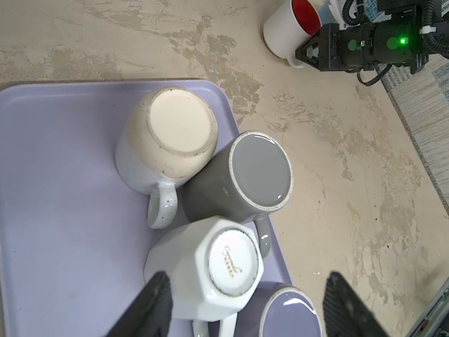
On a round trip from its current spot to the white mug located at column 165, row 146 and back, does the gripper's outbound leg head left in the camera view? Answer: Yes
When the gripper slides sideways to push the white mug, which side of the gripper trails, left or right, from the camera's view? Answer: Right
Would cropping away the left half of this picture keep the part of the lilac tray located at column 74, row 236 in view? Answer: No
